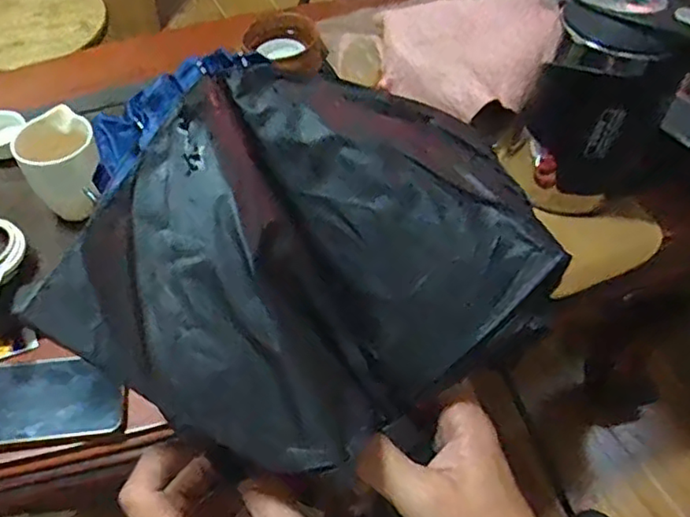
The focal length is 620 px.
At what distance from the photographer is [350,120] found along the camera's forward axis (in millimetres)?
322

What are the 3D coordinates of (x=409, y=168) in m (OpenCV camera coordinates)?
(0.031, -0.045, 0.318)

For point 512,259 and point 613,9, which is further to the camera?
point 613,9

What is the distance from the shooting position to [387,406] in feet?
1.098

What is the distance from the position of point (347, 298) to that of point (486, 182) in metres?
0.091

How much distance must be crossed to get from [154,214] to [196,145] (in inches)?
1.47

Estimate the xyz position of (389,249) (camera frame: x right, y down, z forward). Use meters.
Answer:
(0.021, -0.004, 0.315)

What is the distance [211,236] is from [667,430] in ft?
3.153

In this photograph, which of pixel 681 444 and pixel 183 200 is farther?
pixel 681 444

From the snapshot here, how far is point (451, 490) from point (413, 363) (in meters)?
0.065

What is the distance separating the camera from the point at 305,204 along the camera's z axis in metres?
0.317

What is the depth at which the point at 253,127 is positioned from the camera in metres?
0.315

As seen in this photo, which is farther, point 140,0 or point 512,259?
point 140,0

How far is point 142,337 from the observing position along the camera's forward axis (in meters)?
0.254

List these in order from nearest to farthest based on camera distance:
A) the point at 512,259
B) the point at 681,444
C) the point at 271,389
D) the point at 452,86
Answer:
the point at 271,389 < the point at 512,259 < the point at 452,86 < the point at 681,444

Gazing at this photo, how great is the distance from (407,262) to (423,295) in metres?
0.018

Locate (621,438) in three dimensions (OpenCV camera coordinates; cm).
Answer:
(43.2, 28.7, 102.5)

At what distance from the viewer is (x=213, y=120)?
0.954ft

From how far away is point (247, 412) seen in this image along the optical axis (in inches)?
10.37

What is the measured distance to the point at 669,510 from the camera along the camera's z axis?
0.905 metres

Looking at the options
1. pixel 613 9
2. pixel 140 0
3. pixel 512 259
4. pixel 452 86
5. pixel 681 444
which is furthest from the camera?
pixel 140 0

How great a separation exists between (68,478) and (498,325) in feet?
1.284

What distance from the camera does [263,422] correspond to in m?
0.264
